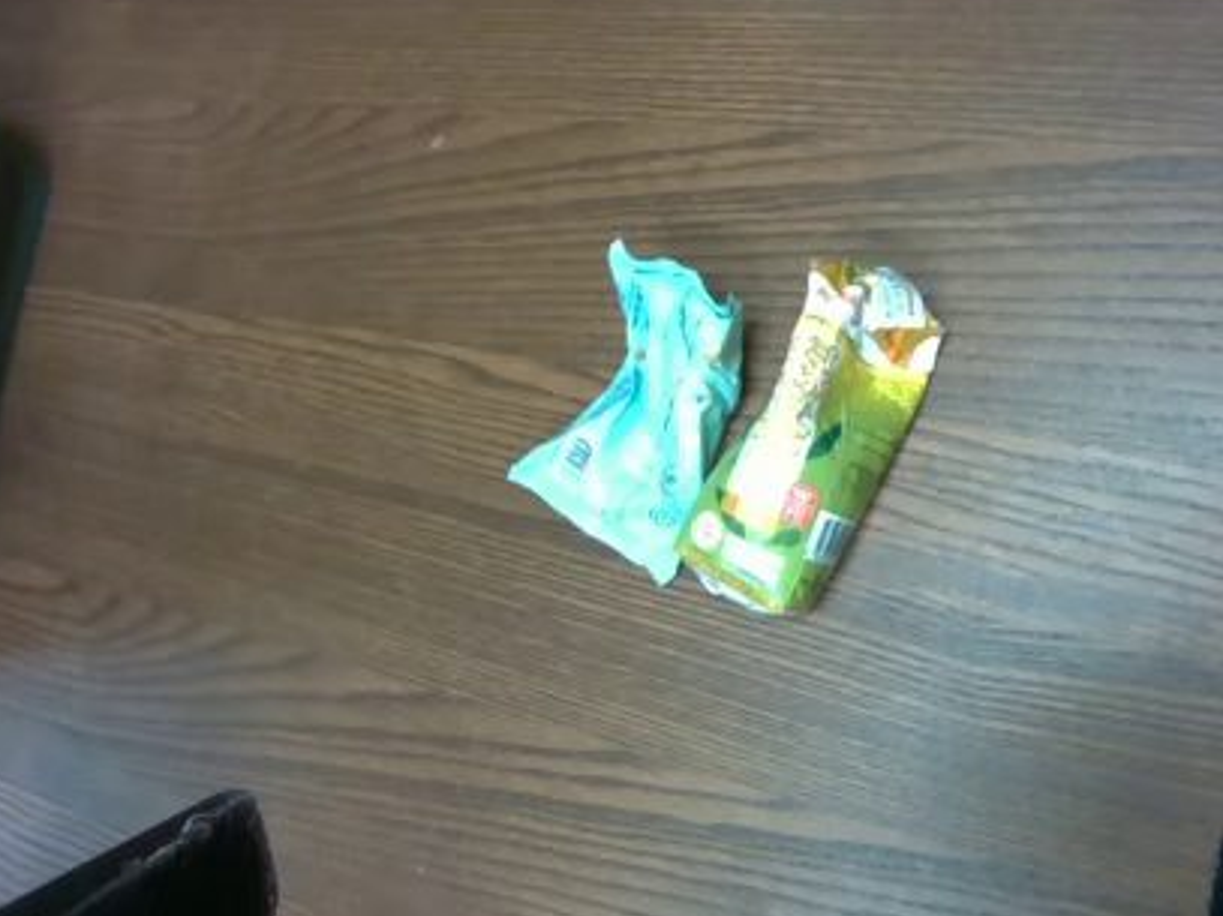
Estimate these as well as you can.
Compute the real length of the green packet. 14.1 cm
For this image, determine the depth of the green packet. 36.8 cm
